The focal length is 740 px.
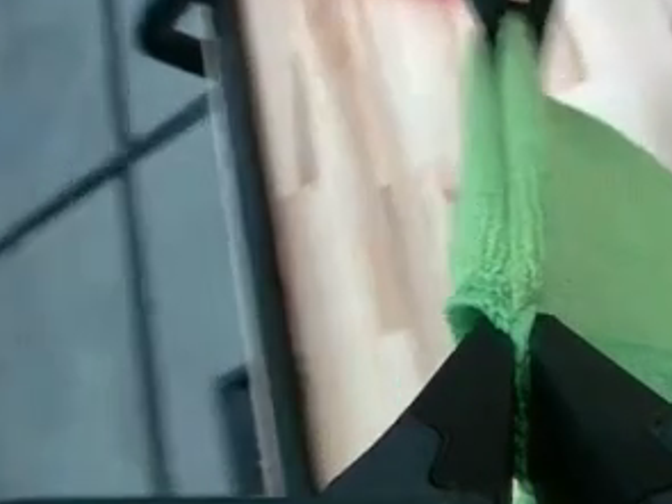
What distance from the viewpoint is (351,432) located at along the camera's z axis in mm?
469

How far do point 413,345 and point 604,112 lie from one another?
17.5 centimetres

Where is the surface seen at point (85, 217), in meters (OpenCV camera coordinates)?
(-0.764, -0.110, 2.419)

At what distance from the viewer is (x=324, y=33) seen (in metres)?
0.525

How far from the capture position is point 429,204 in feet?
1.463

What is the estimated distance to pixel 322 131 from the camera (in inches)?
20.34

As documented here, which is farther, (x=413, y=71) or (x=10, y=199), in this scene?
(x=10, y=199)

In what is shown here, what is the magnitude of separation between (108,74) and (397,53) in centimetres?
211.9

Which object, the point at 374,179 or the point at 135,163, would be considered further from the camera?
the point at 135,163

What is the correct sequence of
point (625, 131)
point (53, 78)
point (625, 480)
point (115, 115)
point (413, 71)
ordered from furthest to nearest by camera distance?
point (53, 78) > point (115, 115) > point (413, 71) > point (625, 131) > point (625, 480)

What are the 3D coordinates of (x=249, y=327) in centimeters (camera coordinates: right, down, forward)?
(-5.7, 5.1, 52.0)

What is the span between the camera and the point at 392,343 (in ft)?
1.493

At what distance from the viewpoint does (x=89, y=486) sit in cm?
224.6

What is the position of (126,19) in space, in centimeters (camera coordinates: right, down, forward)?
(-63.9, -72.3, 237.1)

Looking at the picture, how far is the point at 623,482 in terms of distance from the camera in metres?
0.060

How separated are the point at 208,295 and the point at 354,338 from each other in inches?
60.21

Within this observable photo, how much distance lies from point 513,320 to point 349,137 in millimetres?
407

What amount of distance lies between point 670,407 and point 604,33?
352 mm

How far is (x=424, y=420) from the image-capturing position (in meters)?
0.072

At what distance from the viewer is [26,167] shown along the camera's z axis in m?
2.705

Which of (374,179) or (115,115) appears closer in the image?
(374,179)

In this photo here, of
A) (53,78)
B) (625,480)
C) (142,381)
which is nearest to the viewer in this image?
(625,480)

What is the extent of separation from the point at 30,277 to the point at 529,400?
272.2cm
